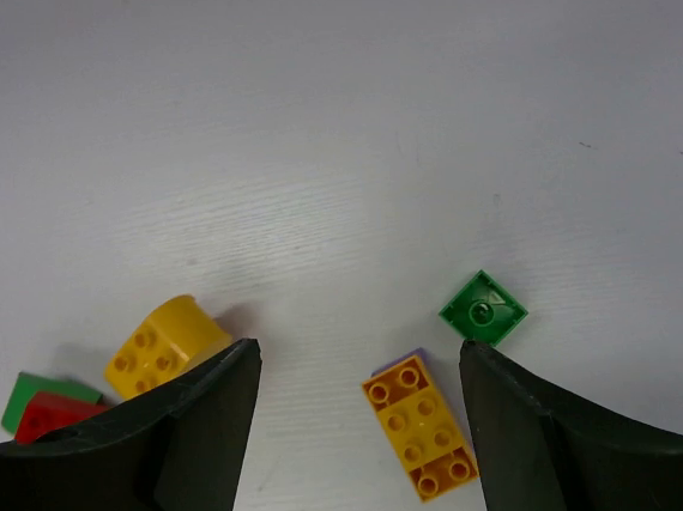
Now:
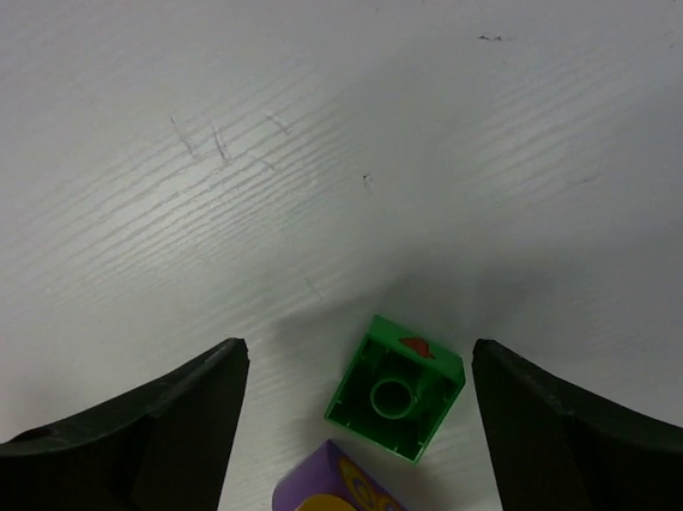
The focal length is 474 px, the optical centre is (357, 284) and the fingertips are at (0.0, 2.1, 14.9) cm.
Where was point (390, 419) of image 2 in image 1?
[479, 326]
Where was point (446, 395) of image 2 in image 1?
[514, 318]
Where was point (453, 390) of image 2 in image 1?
[519, 315]
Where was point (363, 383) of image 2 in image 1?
[465, 304]
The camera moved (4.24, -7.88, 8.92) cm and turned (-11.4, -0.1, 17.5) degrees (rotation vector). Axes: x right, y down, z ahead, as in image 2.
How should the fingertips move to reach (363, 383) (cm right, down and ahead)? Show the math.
In image 1: (465, 304)
Lens distortion: small
Without the rotation = (465, 304) rotated by (11.4, 0.1, -17.5) degrees = (454, 176)
Disparity in y = 176 - 383 = -207 px
Pixels from centre = 176 - 284 = -108 px
Depth = (focal length × move down - pixels from centre × move ahead) / disparity = (474 × (-7.88) - (-108) × 8.92) / (-207) = (-3735.12 - (-963.36)) / (-207) = -2771.76 / (-207) = 13.4 cm
Right of the camera = (x - centre x) × depth / focal length = (363 - 357) × 13.4 / 474 = 0.2 cm
Down from the camera = (y - centre y) × depth / focal length = (383 - 284) × 13.4 / 474 = 2.8 cm
From the fingertips = (right, down, depth) - fingertips = (0.2, 2.8, 13.4) - (0.0, 2.1, 14.9) = (0.2, 0.7, -1.5) cm
If I closed now, would that point be between the fingertips? yes
